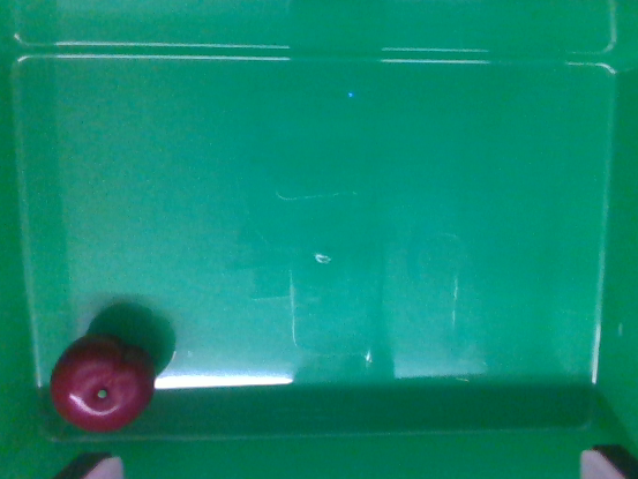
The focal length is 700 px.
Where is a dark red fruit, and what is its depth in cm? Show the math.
Location: (102, 386)
Edges: (55, 364), (148, 404)
Span in the image = sqrt((148 - 55)^2 + (404 - 364)^2) = 101 px
Physical span: about 5.3 cm
Distance = focal length * physical span / span in the image = 700 * 5.3 / 101 = 36.7 cm
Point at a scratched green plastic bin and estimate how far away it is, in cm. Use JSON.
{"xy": [406, 196], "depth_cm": 41.7}
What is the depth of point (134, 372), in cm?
38.4
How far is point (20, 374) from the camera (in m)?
0.407
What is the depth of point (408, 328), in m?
0.430
